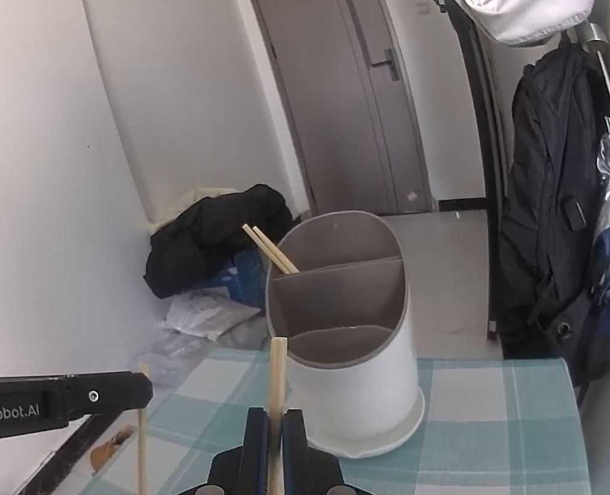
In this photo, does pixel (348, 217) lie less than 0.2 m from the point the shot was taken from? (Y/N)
N.
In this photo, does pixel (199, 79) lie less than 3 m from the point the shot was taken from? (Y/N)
Y.
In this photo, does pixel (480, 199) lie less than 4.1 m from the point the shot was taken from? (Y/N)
Y.
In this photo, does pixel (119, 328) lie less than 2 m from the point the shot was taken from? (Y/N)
Y.
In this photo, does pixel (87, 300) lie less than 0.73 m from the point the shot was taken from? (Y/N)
N.
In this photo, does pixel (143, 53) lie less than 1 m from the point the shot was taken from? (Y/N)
N.
